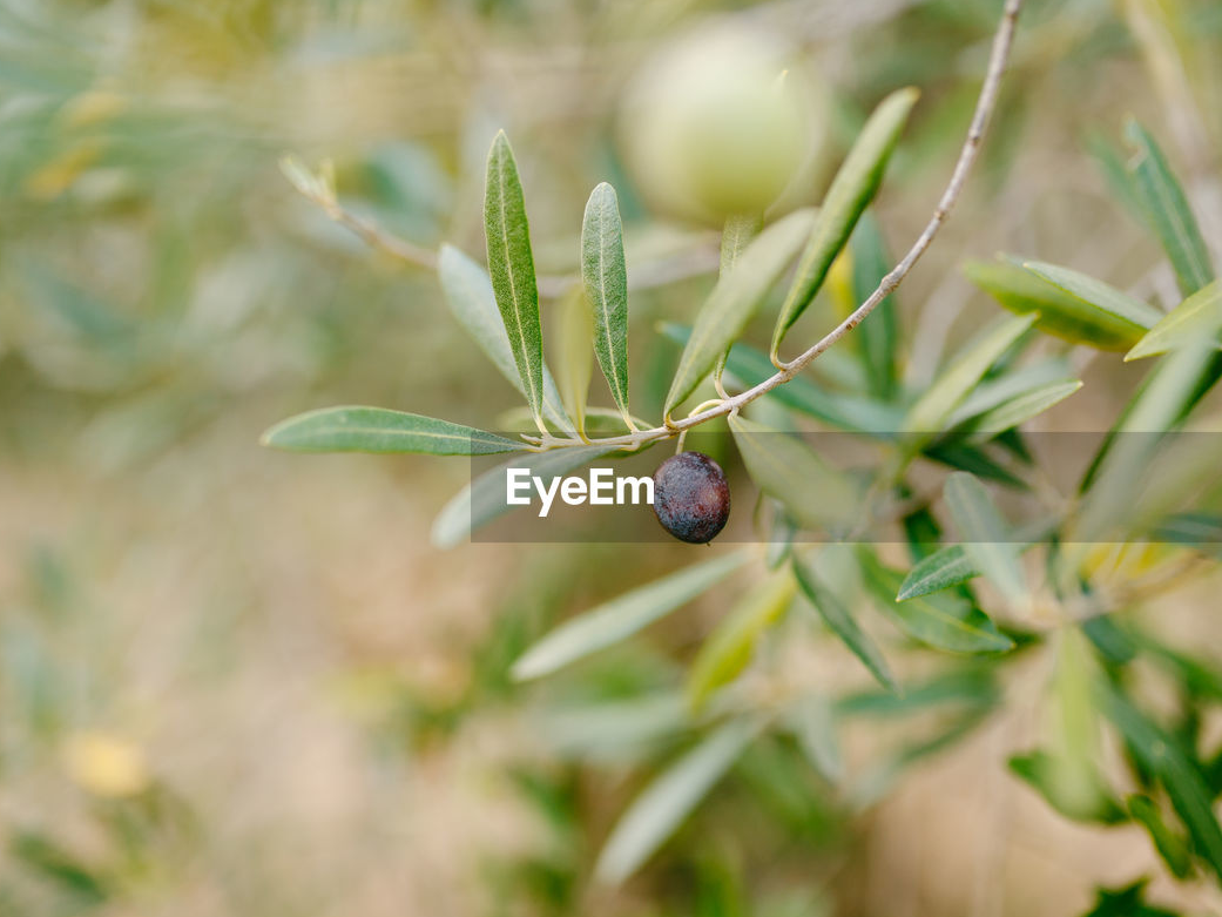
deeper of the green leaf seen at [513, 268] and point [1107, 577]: point [1107, 577]
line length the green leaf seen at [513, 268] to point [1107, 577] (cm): 15.4
